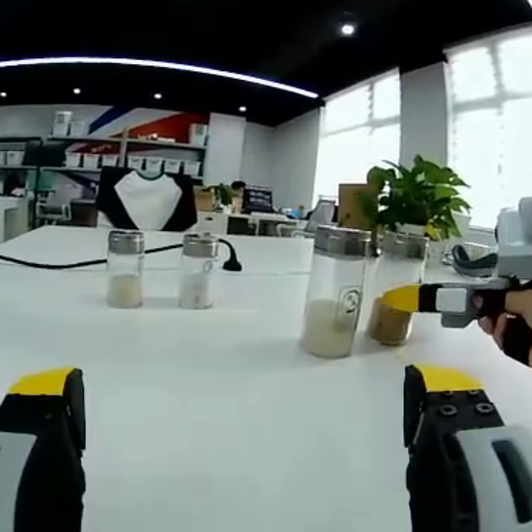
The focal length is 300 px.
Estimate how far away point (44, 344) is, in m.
0.209
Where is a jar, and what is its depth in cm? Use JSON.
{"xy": [340, 248], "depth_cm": 24.8}
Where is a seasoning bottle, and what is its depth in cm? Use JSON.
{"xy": [200, 248], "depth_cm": 35.1}
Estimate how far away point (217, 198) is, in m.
3.372
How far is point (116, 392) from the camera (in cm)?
17.3
